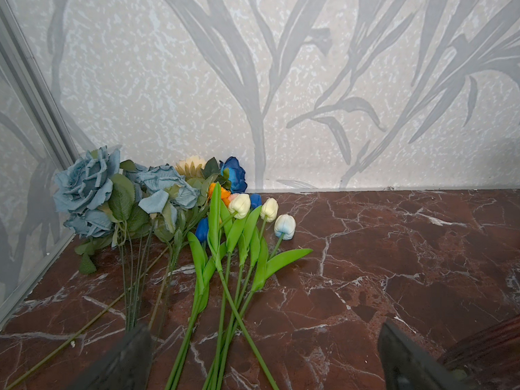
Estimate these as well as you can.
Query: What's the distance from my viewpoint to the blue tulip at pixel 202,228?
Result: 37.9 centimetres
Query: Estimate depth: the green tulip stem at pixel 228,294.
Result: 30.1 centimetres
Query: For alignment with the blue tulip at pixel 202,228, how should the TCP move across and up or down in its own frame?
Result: 9.7 centimetres left, 11.3 centimetres down
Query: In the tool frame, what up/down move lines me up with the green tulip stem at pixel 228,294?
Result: 14.4 centimetres down
